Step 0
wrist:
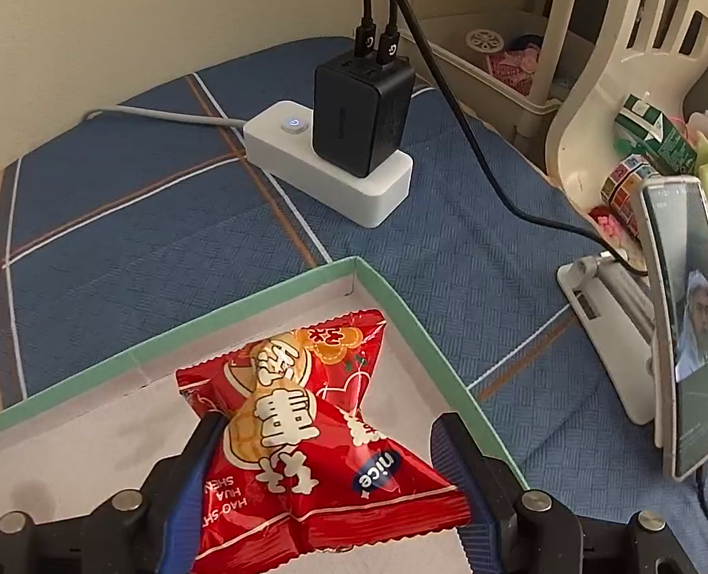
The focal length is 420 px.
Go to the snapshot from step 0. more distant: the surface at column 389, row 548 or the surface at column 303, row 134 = surface at column 303, row 134
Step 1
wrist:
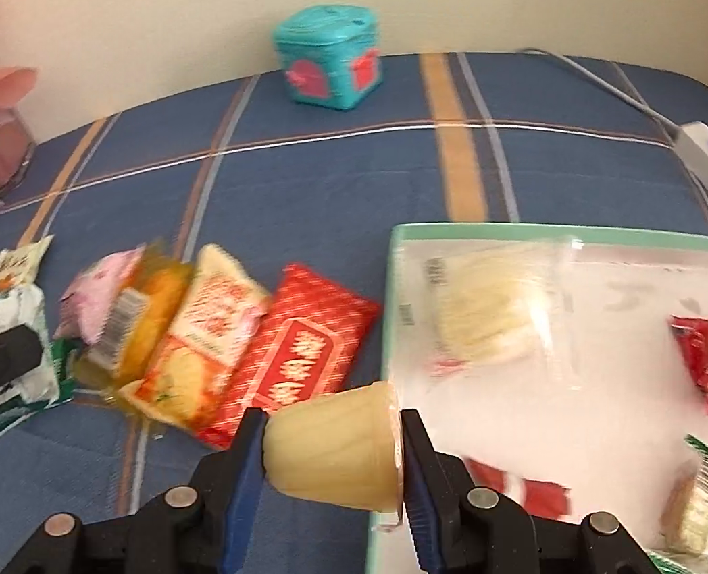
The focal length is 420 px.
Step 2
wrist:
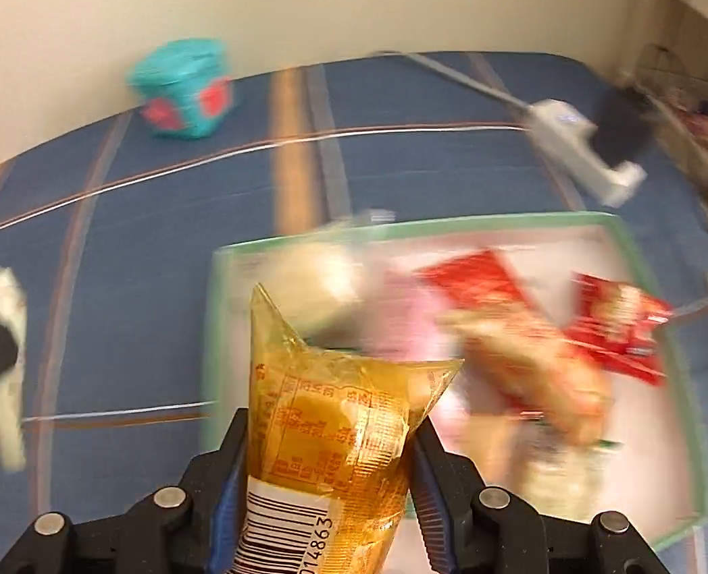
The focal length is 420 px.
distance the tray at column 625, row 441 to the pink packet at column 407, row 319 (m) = 0.169
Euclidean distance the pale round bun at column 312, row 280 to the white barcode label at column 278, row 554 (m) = 0.154
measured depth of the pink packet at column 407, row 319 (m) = 0.203
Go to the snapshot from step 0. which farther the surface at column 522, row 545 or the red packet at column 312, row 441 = red packet at column 312, row 441
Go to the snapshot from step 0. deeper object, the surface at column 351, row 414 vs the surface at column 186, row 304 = surface at column 186, row 304
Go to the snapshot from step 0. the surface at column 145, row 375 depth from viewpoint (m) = 0.186
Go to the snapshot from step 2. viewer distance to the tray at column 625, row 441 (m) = 0.210
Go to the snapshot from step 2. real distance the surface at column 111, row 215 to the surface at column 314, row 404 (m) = 0.325
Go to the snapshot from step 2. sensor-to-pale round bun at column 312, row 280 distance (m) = 0.225
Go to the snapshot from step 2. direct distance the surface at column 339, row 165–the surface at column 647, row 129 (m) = 0.264
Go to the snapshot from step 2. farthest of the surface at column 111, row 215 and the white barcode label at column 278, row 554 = surface at column 111, row 215
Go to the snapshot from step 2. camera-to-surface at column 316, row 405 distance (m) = 0.097
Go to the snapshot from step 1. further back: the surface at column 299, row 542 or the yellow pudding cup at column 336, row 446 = surface at column 299, row 542
